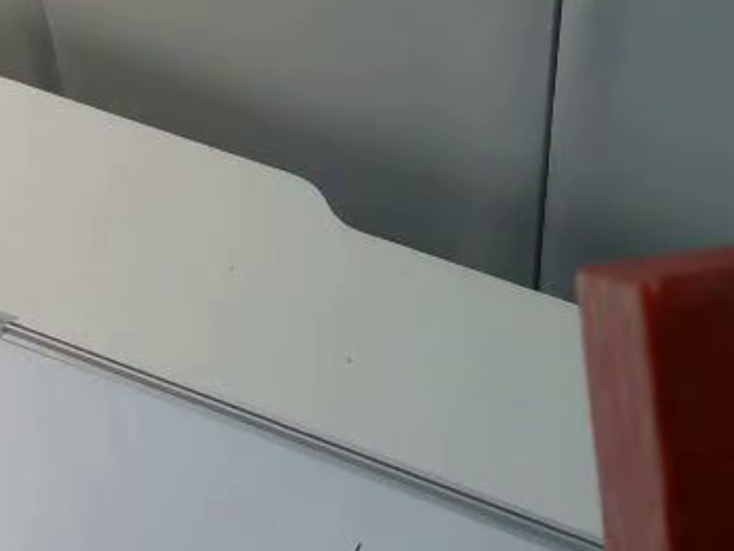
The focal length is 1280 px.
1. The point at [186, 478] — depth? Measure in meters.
0.660
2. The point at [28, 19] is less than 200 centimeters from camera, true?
yep
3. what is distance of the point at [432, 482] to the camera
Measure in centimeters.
65.6
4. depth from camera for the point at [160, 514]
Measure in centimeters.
64.3
